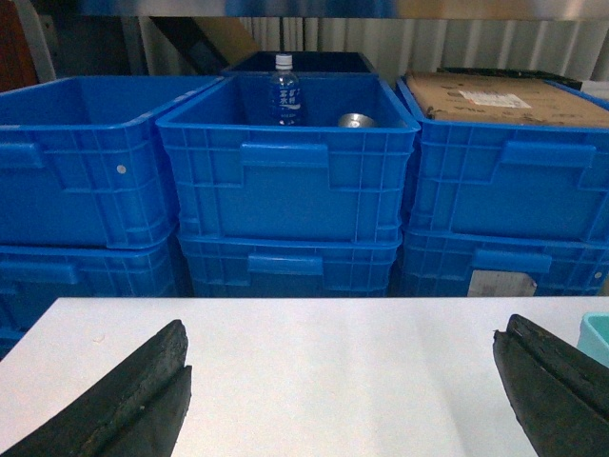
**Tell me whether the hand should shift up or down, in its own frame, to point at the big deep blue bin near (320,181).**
down

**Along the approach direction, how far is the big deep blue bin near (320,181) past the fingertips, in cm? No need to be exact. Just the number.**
37

